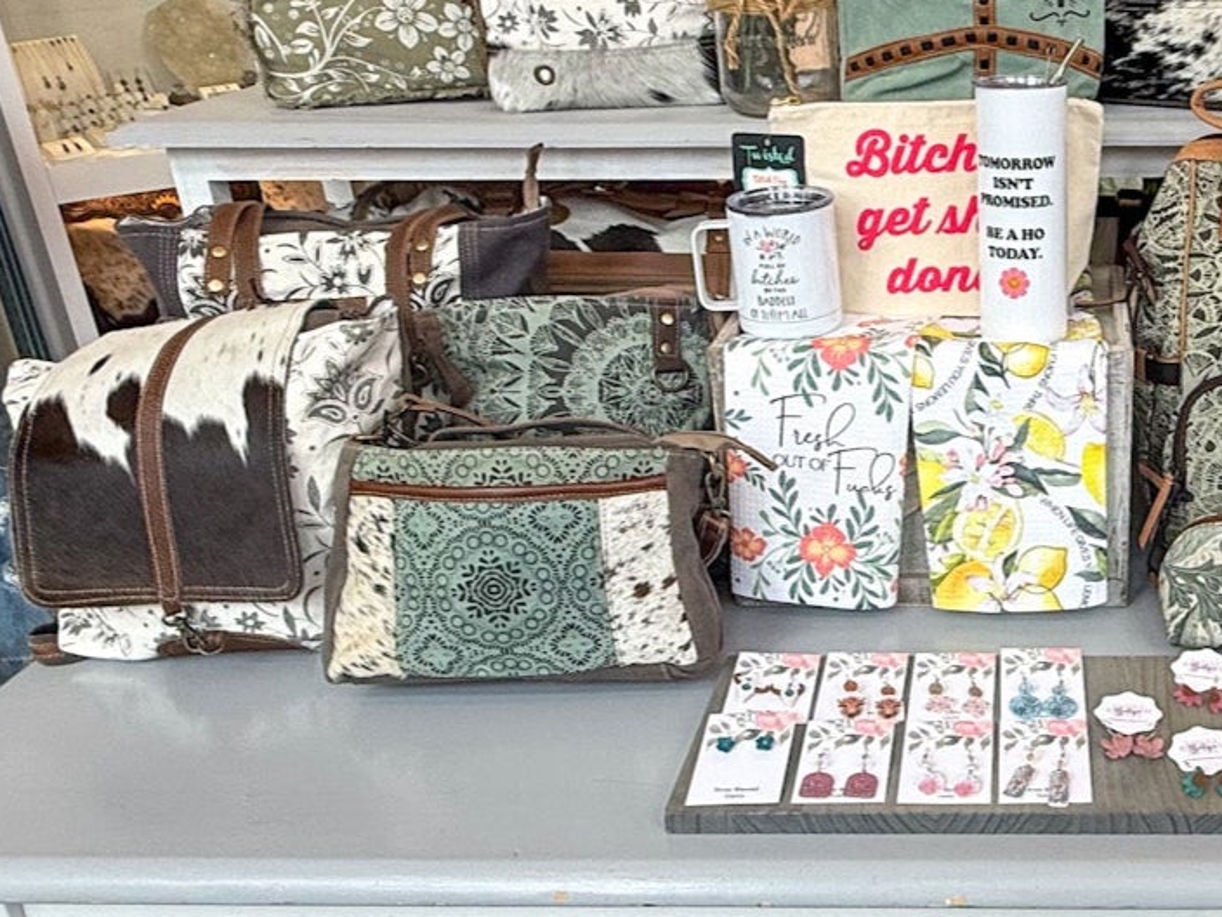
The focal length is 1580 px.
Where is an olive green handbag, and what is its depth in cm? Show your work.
Pixel: (519, 560)
Edges: (327, 563), (700, 553)
Size in the image = √((700 - 327)² + (563 - 553)²) = 373 px
Physical size ≈ 26.5 cm
Depth = focal length · physical size / size in the image = 1580 · 26.5 / 373 = 112.3 cm
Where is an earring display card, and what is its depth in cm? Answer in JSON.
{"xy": [979, 745], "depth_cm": 104.8}
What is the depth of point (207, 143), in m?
1.620
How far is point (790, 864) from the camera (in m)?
0.971
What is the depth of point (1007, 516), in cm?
120.2
